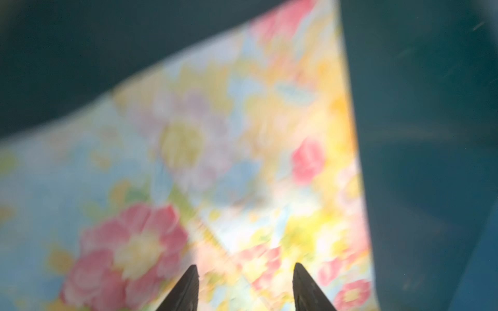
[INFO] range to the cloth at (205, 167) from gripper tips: 0.05 m
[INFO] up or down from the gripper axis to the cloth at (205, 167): up
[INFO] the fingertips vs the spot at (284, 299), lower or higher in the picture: higher
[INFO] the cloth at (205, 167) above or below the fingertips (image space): above
